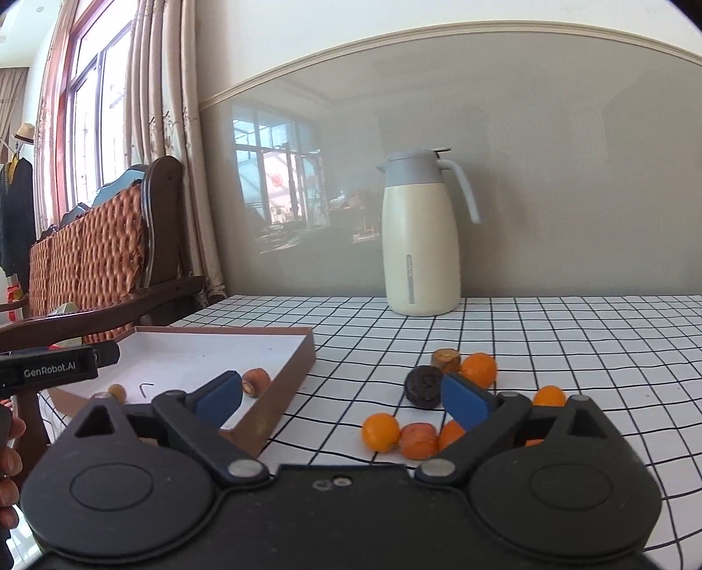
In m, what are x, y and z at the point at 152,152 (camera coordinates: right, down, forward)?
(-0.560, -0.428, 0.774)

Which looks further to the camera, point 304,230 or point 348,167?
point 304,230

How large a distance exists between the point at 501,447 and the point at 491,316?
0.470 metres

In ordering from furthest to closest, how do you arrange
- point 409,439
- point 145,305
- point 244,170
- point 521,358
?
point 244,170 > point 145,305 > point 521,358 > point 409,439

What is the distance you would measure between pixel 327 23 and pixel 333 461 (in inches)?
33.59

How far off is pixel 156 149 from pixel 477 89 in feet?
2.744

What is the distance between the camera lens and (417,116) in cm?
56.8

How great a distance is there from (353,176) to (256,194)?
0.849 feet

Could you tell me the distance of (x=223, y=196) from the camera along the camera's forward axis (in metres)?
0.806

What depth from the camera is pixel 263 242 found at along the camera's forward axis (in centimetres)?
79.2

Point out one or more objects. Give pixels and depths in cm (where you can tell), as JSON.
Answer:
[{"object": "cream jug", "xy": [421, 237], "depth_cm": 49.8}, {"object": "checked tablecloth", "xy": [571, 351], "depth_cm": 33.7}, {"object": "brownish fruit", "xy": [257, 382]}, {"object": "box", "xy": [281, 395], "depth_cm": 30.7}]

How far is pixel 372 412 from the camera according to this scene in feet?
0.991

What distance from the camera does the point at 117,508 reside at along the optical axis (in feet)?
0.121

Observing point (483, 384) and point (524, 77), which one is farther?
point (524, 77)

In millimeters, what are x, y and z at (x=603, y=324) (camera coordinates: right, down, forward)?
(395, 41, 382)

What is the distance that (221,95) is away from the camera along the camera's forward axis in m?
0.723

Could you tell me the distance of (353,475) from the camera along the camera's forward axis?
0.182 feet

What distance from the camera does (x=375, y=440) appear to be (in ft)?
0.779
